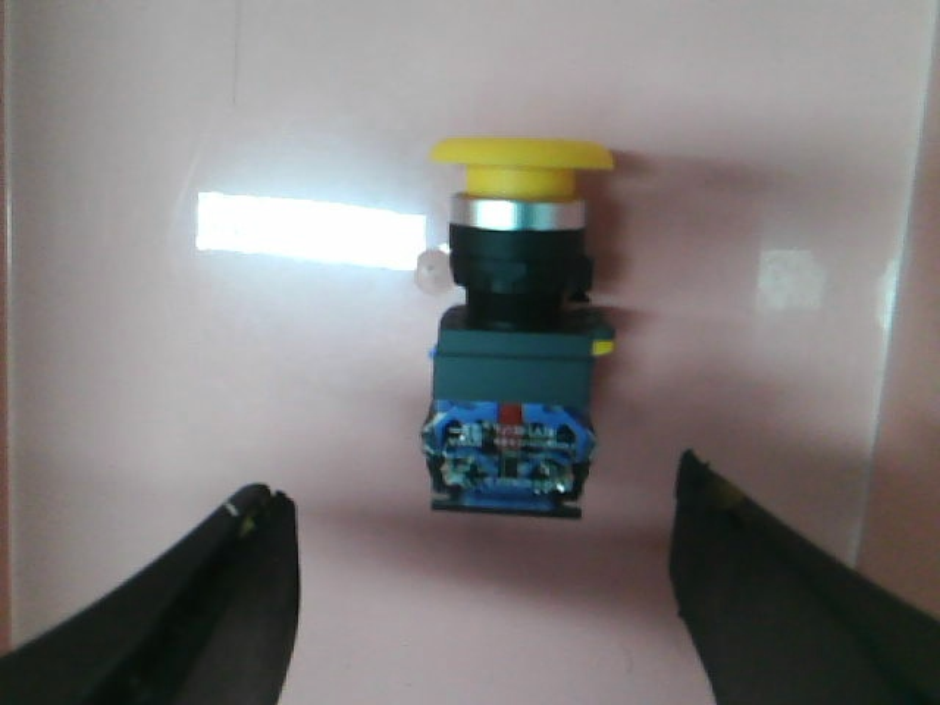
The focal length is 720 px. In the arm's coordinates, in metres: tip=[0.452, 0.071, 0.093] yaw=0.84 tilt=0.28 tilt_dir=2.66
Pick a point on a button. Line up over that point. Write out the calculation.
Button: pixel (511, 353)
Going straight down, the gripper lands at: (494, 472)
Gap right in the picture ~ 0.004 m
Gap up in the picture ~ 0.026 m
Picture right, in the arm's axes = (cos(yaw), sin(yaw)) = (cos(0.84), sin(0.84)) = (0.667, 0.745)
Picture up, in the arm's axes = (-sin(yaw), cos(yaw)) = (-0.745, 0.667)
Move = gap right * picture right + gap up * picture up = 0.004 * (0.667, 0.745) + 0.026 * (-0.745, 0.667) = (-0.017, 0.020) m
Target = tip + move = (0.452, 0.071) + (-0.017, 0.020) = (0.435, 0.091) m
Distance to move = sqrt((-0.017)**2 + 0.020**2) = 0.026 m
Lined up before moving (within 0.02 m)? 0.026 >= 0.02, so no
